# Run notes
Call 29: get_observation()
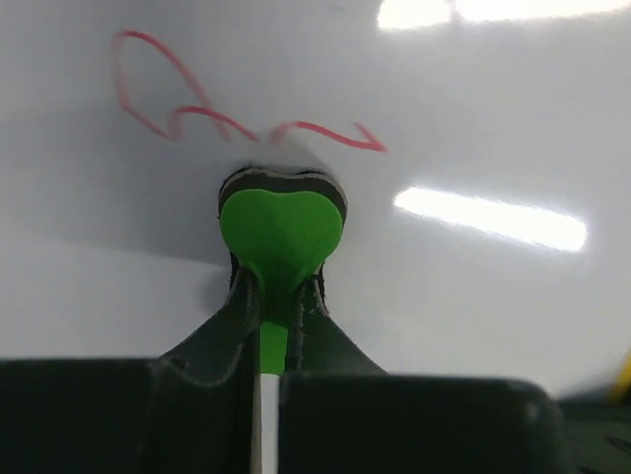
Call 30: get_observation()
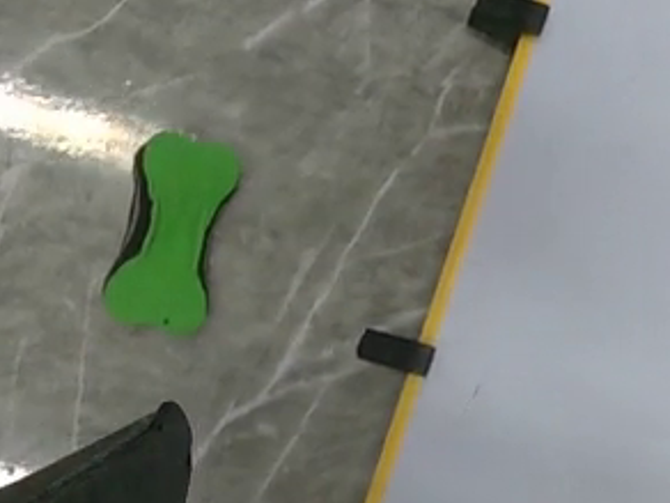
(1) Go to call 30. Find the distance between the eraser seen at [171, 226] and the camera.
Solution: 14.0 in from the camera.
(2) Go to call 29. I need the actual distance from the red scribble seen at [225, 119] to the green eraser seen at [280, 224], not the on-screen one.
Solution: approx 1.6 in
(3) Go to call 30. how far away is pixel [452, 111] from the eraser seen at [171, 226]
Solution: Best guess: 5.1 in.
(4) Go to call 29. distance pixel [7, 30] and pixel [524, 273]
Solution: Looks like 7.1 in.
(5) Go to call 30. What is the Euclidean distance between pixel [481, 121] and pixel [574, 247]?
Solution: I get 3.0 in.
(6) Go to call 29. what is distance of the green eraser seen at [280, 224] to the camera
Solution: 4.8 in.
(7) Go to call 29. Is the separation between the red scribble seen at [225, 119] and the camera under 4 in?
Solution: No
